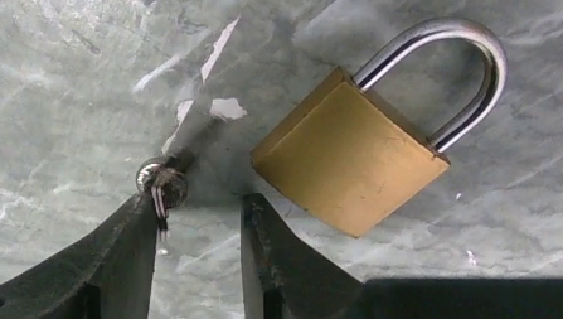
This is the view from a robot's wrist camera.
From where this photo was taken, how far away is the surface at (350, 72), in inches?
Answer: 5.1 in.
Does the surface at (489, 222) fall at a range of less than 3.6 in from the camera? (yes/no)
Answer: No
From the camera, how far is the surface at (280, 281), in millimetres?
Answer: Roughly 85 mm.
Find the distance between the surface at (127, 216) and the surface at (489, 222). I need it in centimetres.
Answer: Straight line: 10.0 cm.
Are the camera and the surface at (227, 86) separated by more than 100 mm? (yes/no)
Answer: Yes
